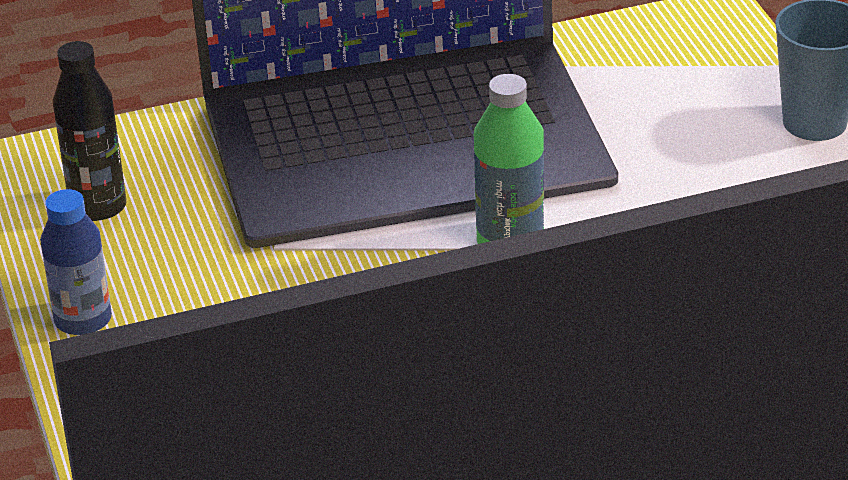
[request] Is the cup @ (813, 68) nearer than 100 centimeters to the camera or not?
[reply] no
[request] how far away is point (337, 224) from the camera in this shot
[reply] 206 centimeters
[request] Need to know if the bottle @ (74, 266) is further from the camera than point (595, 21).
[reply] no
[request] What is the distance between the camera and point (46, 121)?
[reply] 367 centimeters
[request] Is the laptop @ (377, 108) in front of point (818, 310), as seen from the camera?
[reply] no
[request] distance from camera to point (78, 309)?
[reply] 196 centimeters
[request] Out of point (291, 189) and point (71, 27), which is closer in?
[reply] point (291, 189)
[request] Determine the distance from the laptop @ (377, 108) to the bottle @ (74, 266).
[reply] 37 centimeters
